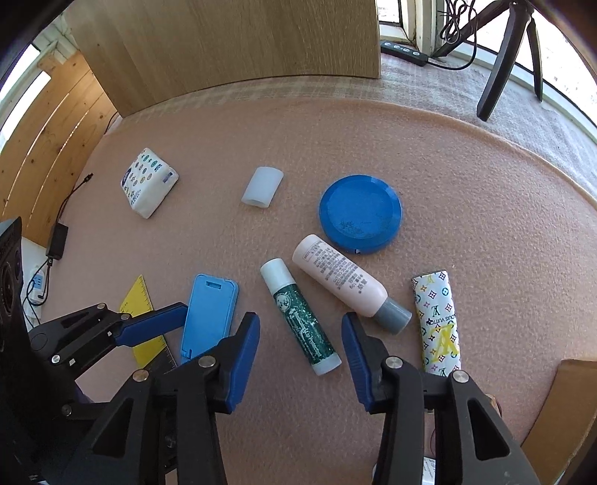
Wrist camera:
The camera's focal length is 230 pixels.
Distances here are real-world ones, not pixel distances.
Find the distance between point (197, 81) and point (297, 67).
6.3 in
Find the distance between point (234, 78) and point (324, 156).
8.1 in
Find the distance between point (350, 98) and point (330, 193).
4.6 in
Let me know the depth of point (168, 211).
7.4 in
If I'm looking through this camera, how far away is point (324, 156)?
6.3 in
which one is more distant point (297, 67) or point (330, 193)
point (297, 67)
